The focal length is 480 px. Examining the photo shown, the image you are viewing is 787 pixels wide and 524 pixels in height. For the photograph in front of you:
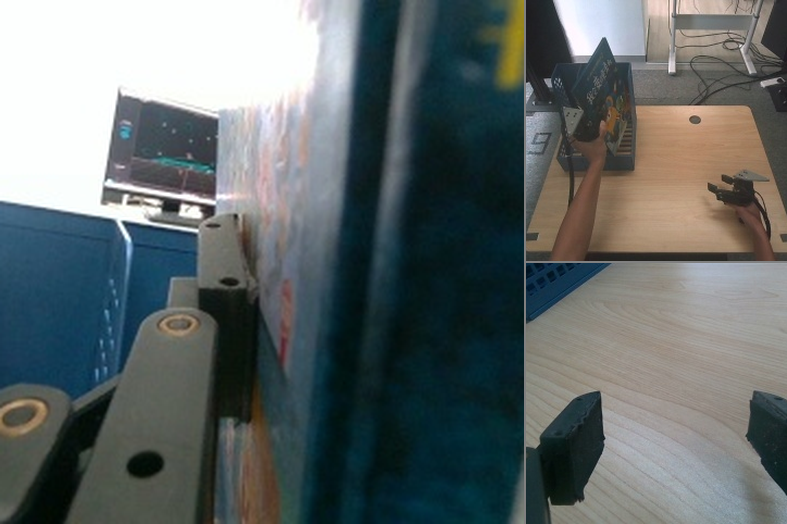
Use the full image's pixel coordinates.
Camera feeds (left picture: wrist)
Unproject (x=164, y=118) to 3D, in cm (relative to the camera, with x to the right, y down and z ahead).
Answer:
(-33.9, -49.7, 162.6)

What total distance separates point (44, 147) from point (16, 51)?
0.265 metres

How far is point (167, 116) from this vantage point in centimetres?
162.8

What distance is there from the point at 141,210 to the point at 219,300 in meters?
1.637

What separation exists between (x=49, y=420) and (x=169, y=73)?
1701 millimetres

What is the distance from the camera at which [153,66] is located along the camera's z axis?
1552 millimetres

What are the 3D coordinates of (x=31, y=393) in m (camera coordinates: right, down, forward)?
(-0.032, 0.018, 0.063)

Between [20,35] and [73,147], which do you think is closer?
[20,35]

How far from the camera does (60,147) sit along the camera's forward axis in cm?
138.9

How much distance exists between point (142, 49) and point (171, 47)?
0.113 meters

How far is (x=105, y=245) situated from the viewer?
0.276m

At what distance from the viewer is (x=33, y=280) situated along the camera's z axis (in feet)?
0.878

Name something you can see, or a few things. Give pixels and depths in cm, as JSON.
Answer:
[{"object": "book", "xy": [433, 262], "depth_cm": 4.1}]

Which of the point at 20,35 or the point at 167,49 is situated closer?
the point at 20,35

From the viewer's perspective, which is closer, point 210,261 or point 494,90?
point 494,90

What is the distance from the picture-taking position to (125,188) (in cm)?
159.9

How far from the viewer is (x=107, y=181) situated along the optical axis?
155.4cm

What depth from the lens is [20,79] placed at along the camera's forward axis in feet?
4.165
